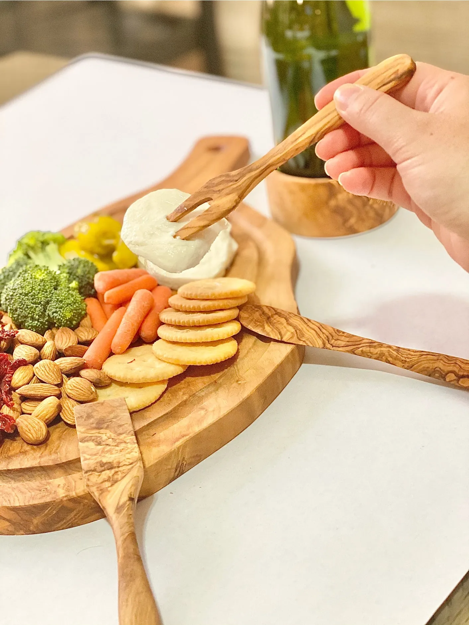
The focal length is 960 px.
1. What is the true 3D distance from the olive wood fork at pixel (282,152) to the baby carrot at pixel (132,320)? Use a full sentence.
The estimated distance from the baby carrot at pixel (132,320) to the olive wood fork at pixel (282,152) is 13.4 centimeters.
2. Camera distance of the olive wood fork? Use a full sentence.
The image puts the olive wood fork at a depth of 53.4 centimeters.
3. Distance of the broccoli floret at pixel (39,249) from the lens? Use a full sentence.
The camera sees the broccoli floret at pixel (39,249) at a depth of 65.0 centimeters.
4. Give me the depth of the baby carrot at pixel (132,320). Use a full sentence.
From the look of it, the baby carrot at pixel (132,320) is 57.4 centimeters from the camera.
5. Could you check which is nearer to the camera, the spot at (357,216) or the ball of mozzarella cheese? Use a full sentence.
Comparing the spot at (357,216) with the ball of mozzarella cheese, the nearer to the camera is the ball of mozzarella cheese.
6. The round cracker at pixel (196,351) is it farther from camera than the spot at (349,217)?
nope
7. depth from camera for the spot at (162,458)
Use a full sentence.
From the viewpoint of this photo, the spot at (162,458) is 51.7 centimeters away.
